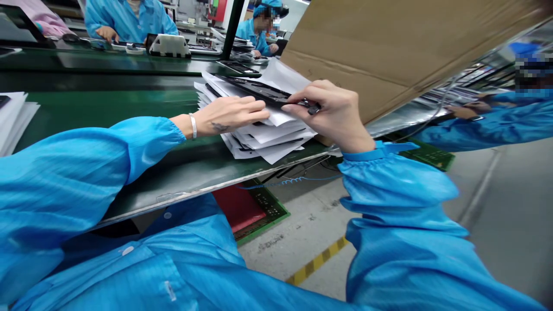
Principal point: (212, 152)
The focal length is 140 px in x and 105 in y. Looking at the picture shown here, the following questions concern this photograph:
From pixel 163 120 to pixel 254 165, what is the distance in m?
0.220

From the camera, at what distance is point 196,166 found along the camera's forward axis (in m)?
0.281

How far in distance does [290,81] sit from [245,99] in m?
0.252

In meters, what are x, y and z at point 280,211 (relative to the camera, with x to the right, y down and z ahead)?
(0.380, 0.438, 0.765)

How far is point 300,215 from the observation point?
947 mm

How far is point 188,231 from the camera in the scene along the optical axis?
0.320m

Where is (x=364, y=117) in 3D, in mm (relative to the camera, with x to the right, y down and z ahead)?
(330, -98, 296)

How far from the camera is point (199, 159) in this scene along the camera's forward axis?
301mm

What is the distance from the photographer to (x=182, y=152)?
311 mm

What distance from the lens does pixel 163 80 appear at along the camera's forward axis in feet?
4.077

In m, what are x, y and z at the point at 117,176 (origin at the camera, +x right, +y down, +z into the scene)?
(-0.118, 0.039, 0.169)

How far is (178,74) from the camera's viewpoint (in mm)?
1235

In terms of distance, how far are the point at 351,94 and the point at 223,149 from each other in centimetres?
23.3

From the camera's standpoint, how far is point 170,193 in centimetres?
22.8

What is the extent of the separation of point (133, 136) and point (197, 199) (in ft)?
1.156

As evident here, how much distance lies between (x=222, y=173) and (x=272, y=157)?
13.0cm

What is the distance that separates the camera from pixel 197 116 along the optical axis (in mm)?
222

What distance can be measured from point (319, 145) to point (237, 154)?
284mm
